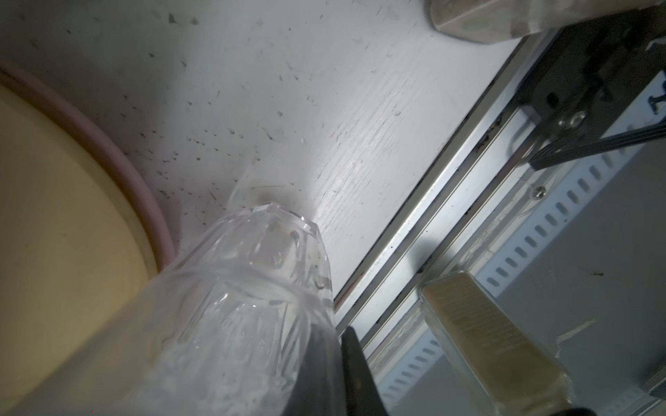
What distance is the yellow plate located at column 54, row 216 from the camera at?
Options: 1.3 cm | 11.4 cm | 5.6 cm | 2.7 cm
11.4 cm
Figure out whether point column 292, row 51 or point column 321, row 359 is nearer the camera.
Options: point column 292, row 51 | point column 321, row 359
point column 321, row 359
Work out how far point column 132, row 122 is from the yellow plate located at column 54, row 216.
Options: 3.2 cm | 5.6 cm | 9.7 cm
5.6 cm
